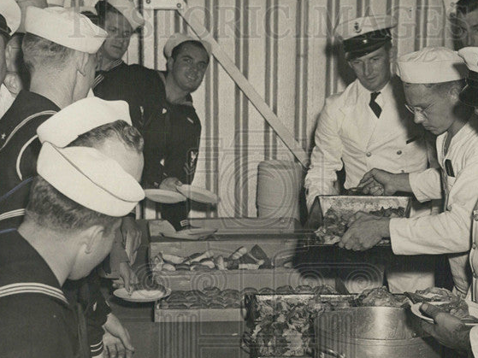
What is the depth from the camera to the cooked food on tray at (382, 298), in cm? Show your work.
Edge pixels: (355, 300), (410, 301)
Physical size across the view ≈ 21.4 cm
Size in pixels = √((410 − 355)² + (301 − 300)²) = 55 px
Focal length ≈ 820 px
Distance from the camera = focal length × physical size ÷ size in pixels = 820 × 21.4 ÷ 55 = 319.1 cm
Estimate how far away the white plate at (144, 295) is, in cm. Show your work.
Edge pixels: (113, 294), (169, 295)
Physical size across the view ≈ 23.2 cm
Size in pixels = √((169 − 113)² + (295 − 294)²) = 56 px
Distance from the camera = focal length × physical size ÷ size in pixels = 820 × 23.2 ÷ 56 = 339.7 cm
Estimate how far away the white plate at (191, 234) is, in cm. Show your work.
Edge pixels: (160, 234), (216, 234)
Physical size across the view ≈ 30.8 cm
Size in pixels = 216 − 160 = 56 px
Distance from the camera = focal length × physical size ÷ size in pixels = 820 × 30.8 ÷ 56 = 451.0 cm
